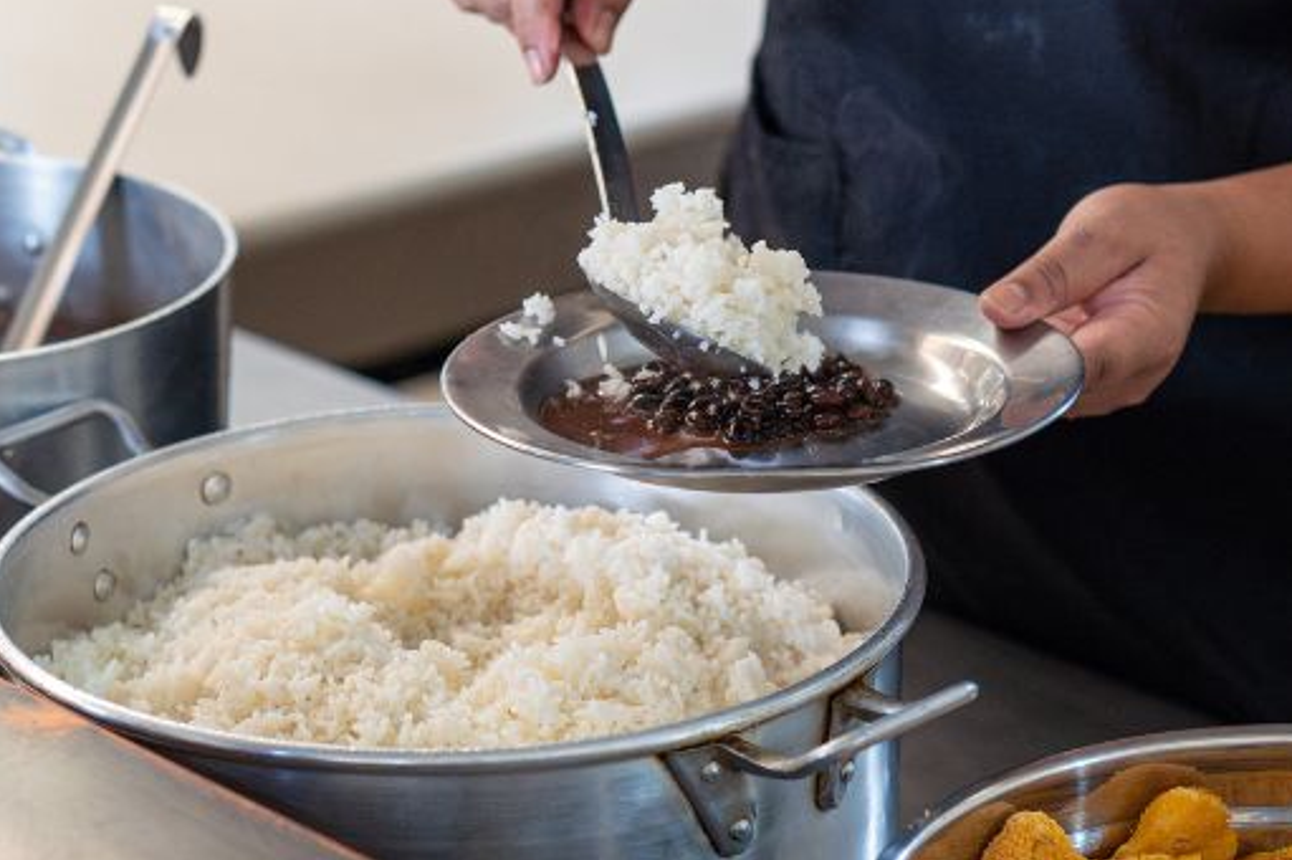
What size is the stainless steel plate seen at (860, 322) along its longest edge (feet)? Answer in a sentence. It's 0.8 feet long.
